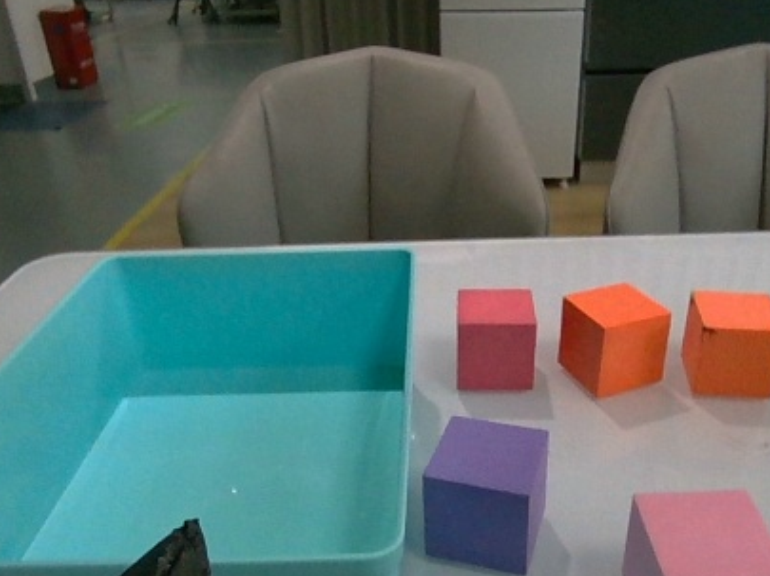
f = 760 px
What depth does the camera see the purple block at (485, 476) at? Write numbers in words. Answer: four hundred four millimetres
